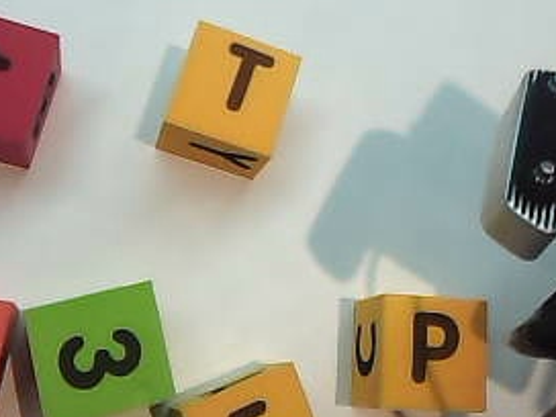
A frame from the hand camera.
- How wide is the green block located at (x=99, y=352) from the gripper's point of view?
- 5.1 cm.
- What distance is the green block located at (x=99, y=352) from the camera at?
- 37.2 cm.
